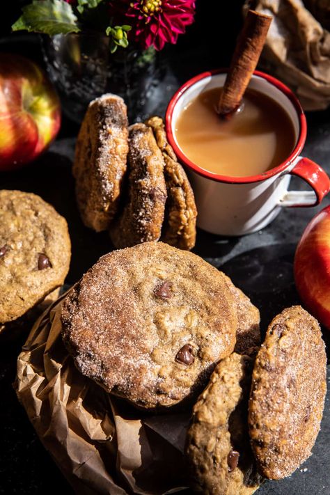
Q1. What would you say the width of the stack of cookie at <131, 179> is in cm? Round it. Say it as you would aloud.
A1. Six centimetres.

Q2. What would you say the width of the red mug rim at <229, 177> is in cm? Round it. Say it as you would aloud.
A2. Eight centimetres.

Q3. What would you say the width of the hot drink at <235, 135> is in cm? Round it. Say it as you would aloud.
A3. Seven centimetres.

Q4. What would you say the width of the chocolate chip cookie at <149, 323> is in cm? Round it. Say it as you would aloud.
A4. Nine centimetres.

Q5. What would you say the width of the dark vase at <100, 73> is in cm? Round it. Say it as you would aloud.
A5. Seven centimetres.

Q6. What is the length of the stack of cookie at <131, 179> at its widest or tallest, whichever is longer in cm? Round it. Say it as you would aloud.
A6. Ten centimetres.

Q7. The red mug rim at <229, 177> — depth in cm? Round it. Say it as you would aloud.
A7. Forty-eight centimetres.

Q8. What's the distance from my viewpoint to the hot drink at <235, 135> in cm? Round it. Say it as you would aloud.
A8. Fifty centimetres.

